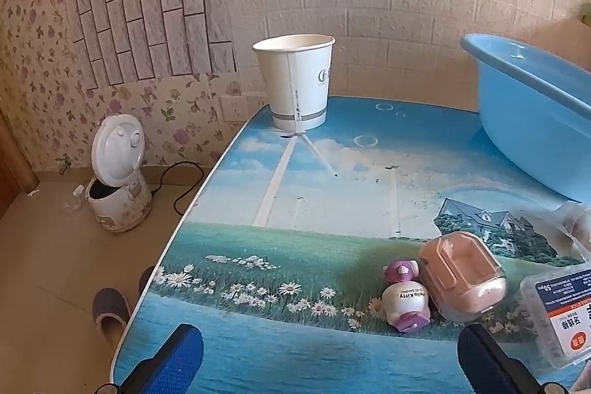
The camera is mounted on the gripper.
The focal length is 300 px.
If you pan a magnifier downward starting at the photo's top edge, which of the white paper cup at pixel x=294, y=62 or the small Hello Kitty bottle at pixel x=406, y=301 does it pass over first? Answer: the white paper cup
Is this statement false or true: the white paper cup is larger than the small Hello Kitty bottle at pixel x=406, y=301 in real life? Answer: true
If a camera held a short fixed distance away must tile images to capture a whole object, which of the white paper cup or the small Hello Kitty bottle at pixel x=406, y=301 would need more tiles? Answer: the white paper cup
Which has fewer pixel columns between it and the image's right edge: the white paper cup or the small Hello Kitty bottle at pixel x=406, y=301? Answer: the small Hello Kitty bottle
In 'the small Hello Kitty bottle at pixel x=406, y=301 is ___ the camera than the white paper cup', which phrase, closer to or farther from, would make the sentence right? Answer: closer to
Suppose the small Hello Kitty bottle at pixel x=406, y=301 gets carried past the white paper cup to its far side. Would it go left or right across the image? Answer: left
